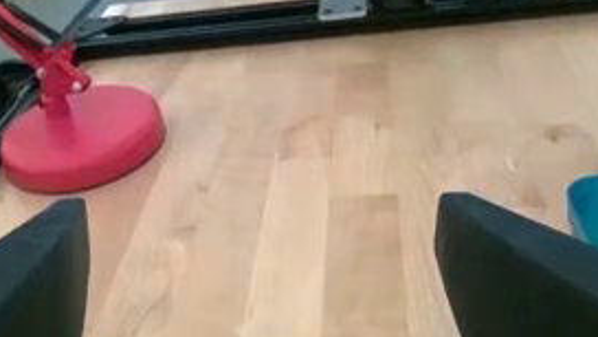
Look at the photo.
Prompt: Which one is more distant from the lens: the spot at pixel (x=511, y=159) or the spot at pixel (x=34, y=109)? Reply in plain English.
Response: The spot at pixel (x=34, y=109) lies farther out.

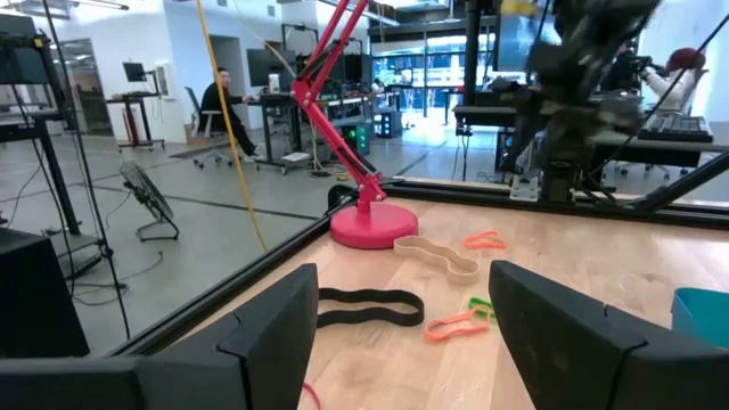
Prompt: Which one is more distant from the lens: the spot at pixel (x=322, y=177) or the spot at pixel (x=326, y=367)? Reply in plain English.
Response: The spot at pixel (x=322, y=177) lies farther out.

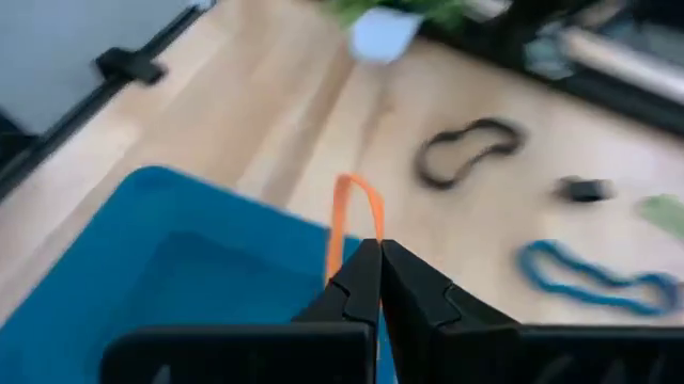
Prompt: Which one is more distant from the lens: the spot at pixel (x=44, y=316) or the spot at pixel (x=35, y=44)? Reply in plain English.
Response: The spot at pixel (x=35, y=44) lies farther out.

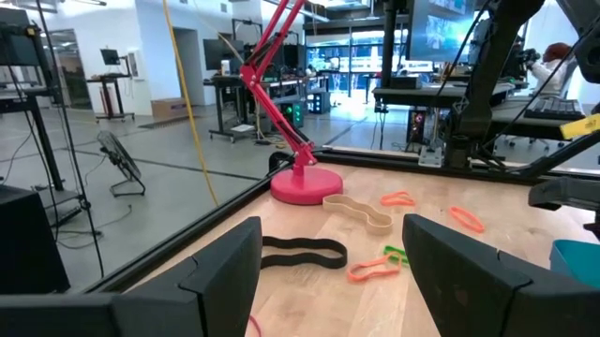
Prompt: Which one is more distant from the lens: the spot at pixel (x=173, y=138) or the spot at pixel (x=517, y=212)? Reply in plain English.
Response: The spot at pixel (x=173, y=138) lies farther out.

